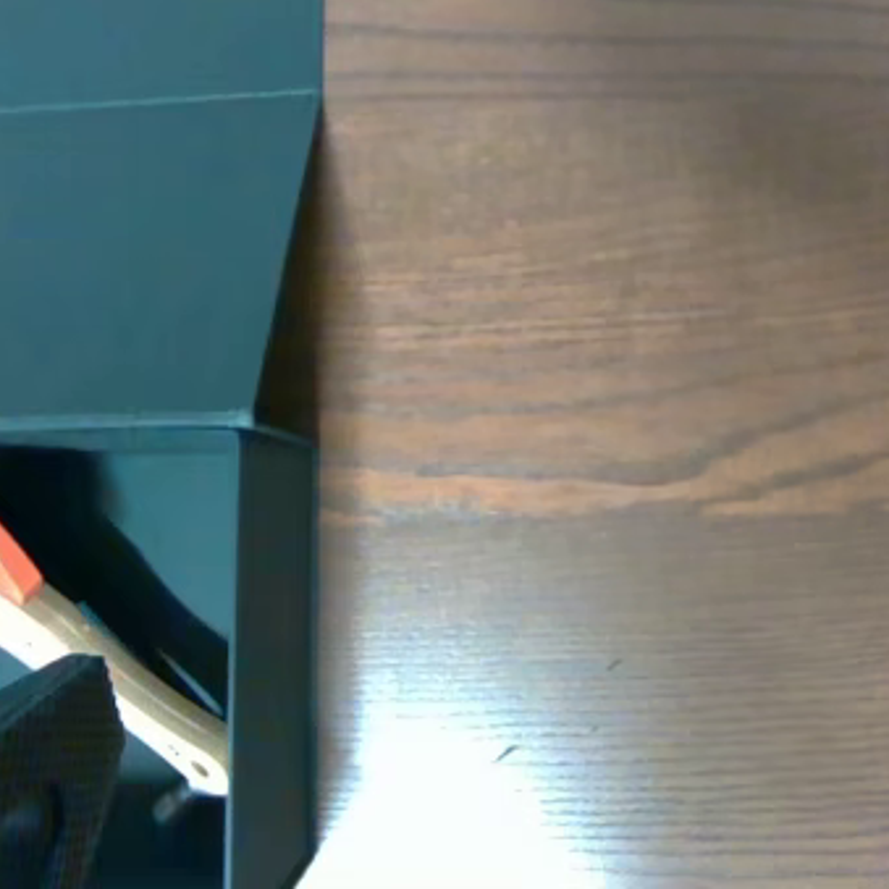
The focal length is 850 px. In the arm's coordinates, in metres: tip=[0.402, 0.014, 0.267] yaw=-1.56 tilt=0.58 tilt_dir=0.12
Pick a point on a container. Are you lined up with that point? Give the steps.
Container: at (77, 287)
Going straight down, the gripper lands at: (562, 588)
Error right in the image ≈ -0.197 m
Error up in the image ≈ 0.121 m
Image right, in the arm's axes = (cos(yaw), sin(yaw)) = (cos(-1.56), sin(-1.56)) = (0.011, -1.000)
Image up, in the arm's axes = (-sin(yaw), cos(yaw)) = (1.000, 0.011)
Move = error right × image right + error up × image up = -0.197 × (0.011, -1.000) + 0.121 × (1.000, 0.011) = (0.119, 0.198) m
Target = tip + move = (0.402, 0.014) + (0.119, 0.198) = (0.521, 0.212) m
Length of the move = √(0.119² + 0.198²) = 0.231 m
Lined up (within 0.02 m)? 0.231 ≥ 0.02, so no
